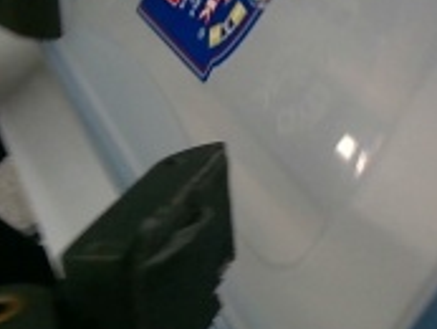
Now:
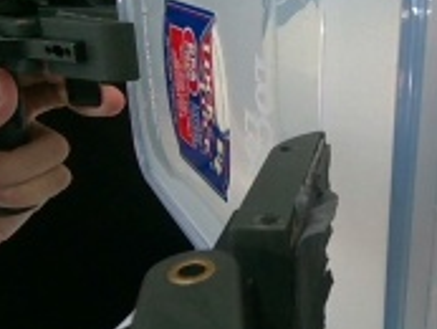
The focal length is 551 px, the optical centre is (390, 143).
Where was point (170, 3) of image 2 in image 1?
moved
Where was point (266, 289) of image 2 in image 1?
on the gripper
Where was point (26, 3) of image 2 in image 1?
out of view
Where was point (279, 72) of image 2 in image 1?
moved
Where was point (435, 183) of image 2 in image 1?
moved
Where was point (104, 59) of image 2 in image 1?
moved
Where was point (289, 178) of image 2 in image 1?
on the gripper
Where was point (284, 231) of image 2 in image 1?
on the gripper
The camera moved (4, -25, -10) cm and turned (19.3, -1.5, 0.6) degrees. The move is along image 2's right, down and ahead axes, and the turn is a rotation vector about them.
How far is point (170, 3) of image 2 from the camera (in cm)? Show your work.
Match in image 1: it moved, so can't triangulate
Depth by eye ~ 20.6 cm
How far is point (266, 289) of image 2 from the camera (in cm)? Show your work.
Match in image 1: it moves with the camera, so can't triangulate
Depth by eye ~ 6.9 cm
